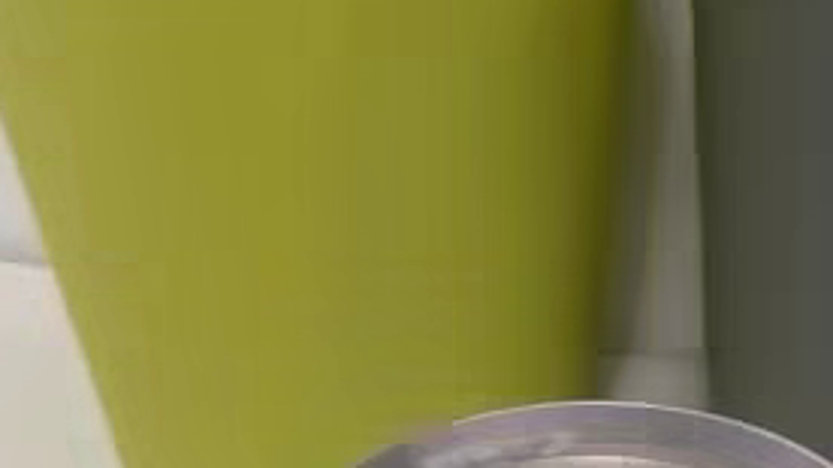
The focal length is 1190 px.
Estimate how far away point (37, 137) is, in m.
0.294
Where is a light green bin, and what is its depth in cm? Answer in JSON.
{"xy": [297, 125], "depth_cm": 27.4}
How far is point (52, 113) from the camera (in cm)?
28.5
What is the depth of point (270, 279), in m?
0.299
